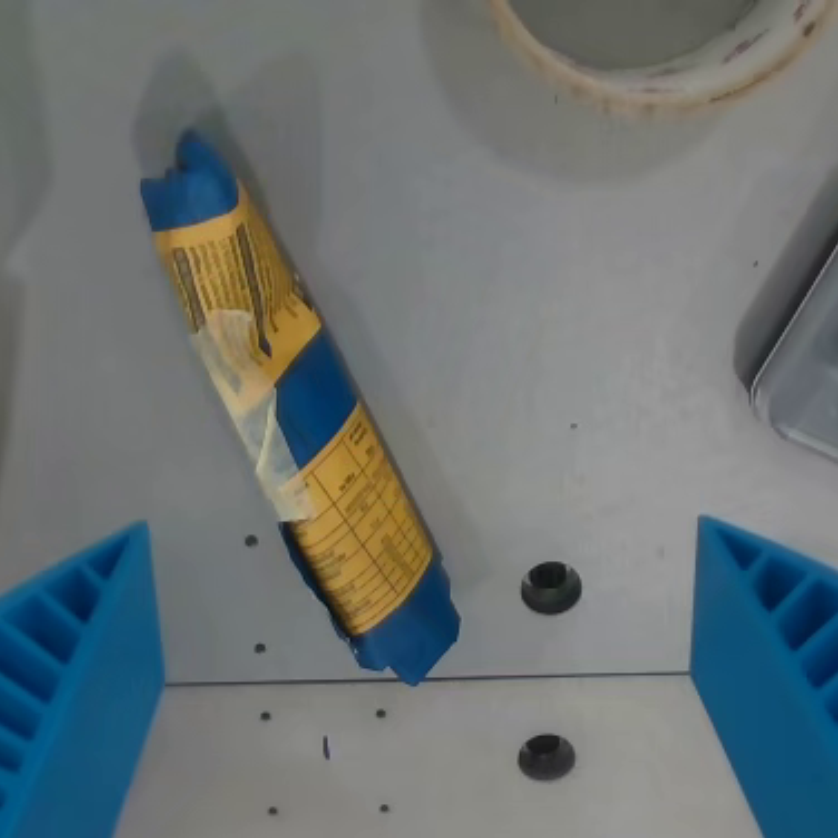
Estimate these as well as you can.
In this picture, how far from the camera is the blue bag located at (293,406)? Measure in inches.
13.5 inches

How long is the blue bag located at (293,406) in actual size? Measure in inches.
5.9 inches

